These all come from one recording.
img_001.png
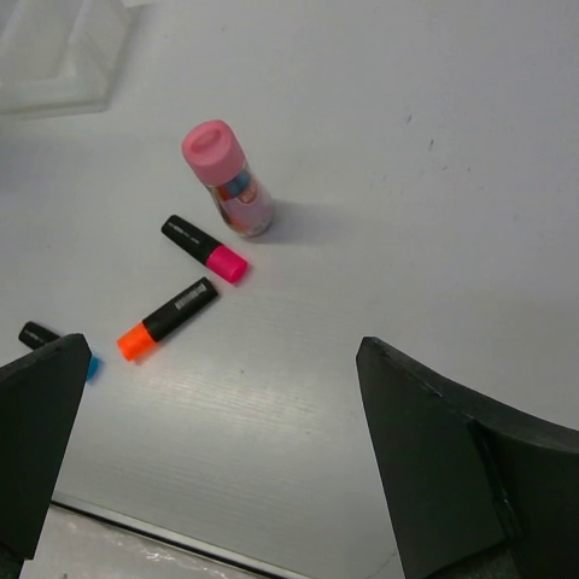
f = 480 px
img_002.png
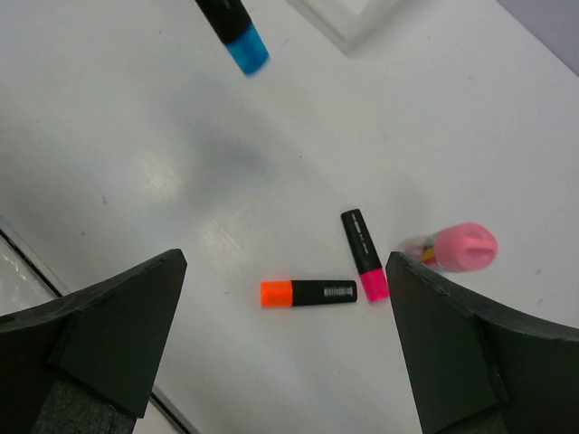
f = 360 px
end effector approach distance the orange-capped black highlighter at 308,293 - 9.7 centimetres.
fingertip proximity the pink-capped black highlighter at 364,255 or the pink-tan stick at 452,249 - The pink-tan stick.
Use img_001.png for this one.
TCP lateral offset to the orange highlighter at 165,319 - Left by 6.2 centimetres.
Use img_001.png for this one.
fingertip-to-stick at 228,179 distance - 24.2 centimetres.
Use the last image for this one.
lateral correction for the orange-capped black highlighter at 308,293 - Right.
